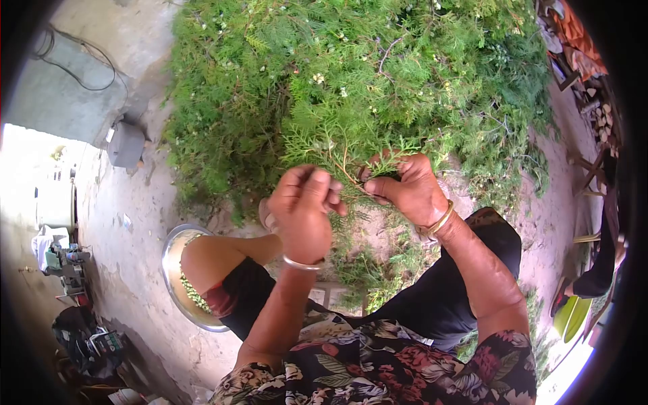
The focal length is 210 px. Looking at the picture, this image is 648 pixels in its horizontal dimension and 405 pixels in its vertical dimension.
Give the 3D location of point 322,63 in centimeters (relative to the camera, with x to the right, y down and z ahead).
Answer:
(2.1, -36.1, 49.3)

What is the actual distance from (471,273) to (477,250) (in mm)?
36

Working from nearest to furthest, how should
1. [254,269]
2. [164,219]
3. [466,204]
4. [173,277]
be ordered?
[254,269], [466,204], [173,277], [164,219]

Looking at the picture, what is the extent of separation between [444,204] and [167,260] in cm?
103.0

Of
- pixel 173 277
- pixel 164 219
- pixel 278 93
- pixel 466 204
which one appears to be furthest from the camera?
pixel 164 219

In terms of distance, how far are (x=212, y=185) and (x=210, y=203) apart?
18.4 centimetres

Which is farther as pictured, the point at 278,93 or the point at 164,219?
the point at 164,219

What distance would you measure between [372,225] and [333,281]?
24.8 centimetres

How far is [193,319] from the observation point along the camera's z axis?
660mm

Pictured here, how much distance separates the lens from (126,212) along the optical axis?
1.06 m

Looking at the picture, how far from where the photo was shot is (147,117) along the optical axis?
1041 mm

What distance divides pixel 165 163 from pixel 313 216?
1.16m

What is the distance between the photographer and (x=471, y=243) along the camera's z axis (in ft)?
0.64

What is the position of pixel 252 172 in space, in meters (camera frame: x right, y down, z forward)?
(-0.255, -0.089, 0.815)

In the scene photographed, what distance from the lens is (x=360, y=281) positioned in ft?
2.19

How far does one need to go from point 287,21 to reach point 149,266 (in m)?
1.43

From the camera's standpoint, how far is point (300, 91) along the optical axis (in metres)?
0.52

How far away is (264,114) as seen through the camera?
61.2 cm

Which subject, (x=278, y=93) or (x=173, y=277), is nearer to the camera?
(x=278, y=93)

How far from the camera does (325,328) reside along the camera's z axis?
12.71 inches

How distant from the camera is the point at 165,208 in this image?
93.6 centimetres

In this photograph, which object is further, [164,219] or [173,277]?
[164,219]

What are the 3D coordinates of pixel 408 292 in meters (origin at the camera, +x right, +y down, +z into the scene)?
(0.206, 0.217, 0.390)
